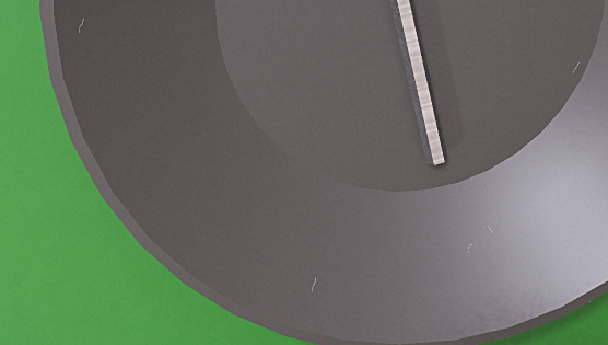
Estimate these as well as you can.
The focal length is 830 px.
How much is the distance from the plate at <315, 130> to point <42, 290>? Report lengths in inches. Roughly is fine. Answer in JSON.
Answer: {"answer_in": 4}
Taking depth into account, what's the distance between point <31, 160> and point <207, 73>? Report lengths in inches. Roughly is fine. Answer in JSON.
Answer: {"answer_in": 2}
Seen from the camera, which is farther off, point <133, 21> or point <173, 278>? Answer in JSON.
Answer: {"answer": "point <173, 278>"}
